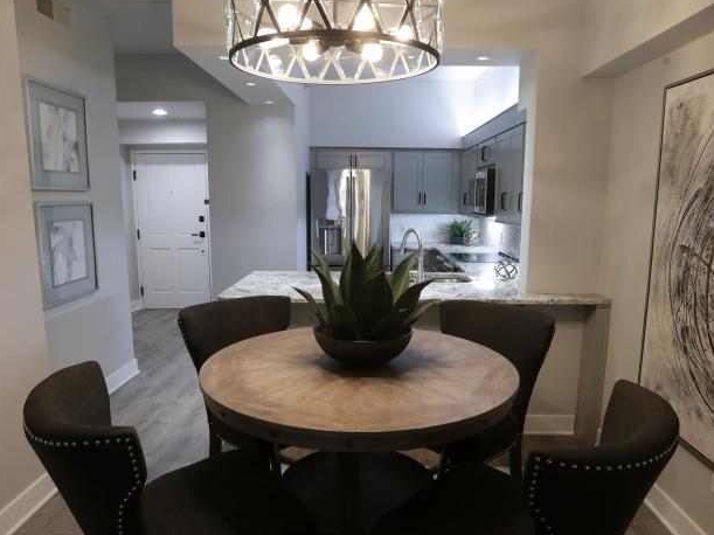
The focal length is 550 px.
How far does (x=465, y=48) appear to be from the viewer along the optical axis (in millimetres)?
3033

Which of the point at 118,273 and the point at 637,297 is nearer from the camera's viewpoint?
the point at 637,297

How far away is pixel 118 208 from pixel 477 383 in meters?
3.41

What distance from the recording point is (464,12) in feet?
9.90

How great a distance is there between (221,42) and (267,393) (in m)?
2.22

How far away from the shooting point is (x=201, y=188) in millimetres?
6843

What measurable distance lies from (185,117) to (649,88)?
503 cm

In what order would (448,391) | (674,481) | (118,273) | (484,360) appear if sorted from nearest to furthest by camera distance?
(448,391) → (484,360) → (674,481) → (118,273)

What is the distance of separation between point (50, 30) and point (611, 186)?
3.38 m

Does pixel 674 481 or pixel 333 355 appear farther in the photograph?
pixel 674 481

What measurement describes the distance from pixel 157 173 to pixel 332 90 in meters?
2.38

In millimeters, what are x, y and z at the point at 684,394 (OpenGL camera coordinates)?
(1346, -523, -2200)

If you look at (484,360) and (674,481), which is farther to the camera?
(674,481)

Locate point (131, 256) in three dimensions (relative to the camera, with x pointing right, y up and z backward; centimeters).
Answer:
(-276, 12, -682)

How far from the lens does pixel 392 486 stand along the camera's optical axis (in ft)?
6.74

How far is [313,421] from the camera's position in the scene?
140 centimetres

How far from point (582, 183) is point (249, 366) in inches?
86.9

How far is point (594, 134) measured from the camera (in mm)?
3057

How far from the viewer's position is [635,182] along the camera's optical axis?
2746 mm

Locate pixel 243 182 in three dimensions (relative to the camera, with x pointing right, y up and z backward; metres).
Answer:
(-1.12, 0.83, -5.51)

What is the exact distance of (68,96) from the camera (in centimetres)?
352

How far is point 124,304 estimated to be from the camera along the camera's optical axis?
14.1ft

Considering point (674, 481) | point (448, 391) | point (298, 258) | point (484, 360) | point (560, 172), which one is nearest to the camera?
point (448, 391)
